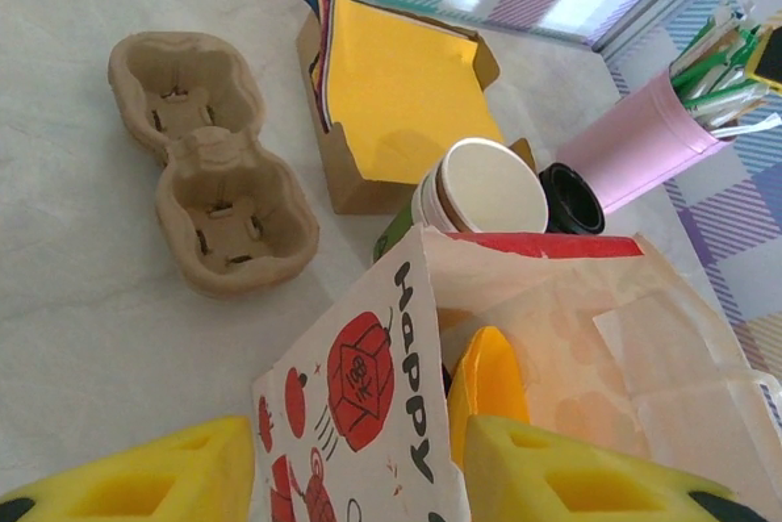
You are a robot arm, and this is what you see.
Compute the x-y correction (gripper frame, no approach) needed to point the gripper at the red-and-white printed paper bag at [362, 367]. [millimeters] 3 mm to the right, 60 mm down
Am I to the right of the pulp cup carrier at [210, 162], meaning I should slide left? Yes
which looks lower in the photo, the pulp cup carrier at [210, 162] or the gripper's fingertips The gripper's fingertips
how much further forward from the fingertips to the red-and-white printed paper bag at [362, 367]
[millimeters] 96 mm
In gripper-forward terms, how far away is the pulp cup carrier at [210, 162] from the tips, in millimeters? 290 mm
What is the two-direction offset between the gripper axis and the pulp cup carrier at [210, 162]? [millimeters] 102 mm to the left, 34 mm down
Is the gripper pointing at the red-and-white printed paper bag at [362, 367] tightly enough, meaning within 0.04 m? No
